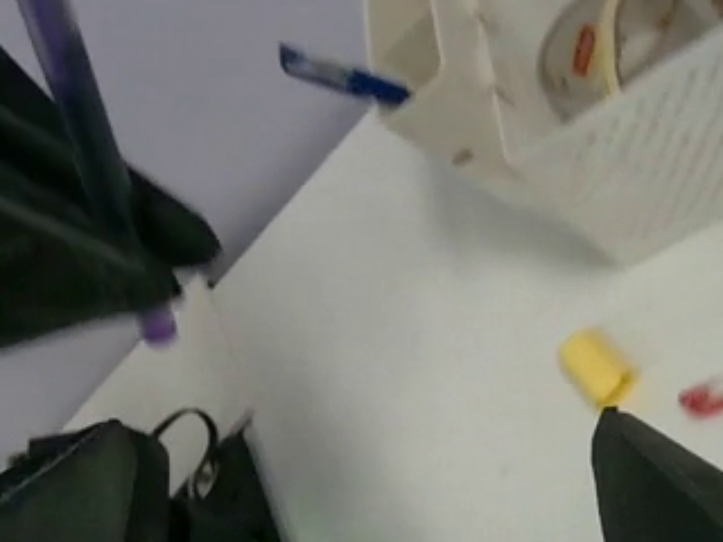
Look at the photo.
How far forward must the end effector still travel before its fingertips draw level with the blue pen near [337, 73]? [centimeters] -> About 27.3cm, forward only.
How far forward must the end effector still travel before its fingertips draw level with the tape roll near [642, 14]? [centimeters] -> About 33.9cm, forward only.
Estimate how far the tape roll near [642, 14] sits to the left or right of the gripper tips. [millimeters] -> About 138mm to the right.
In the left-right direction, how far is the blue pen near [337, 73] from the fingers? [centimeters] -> I'd say 1.9cm to the left.
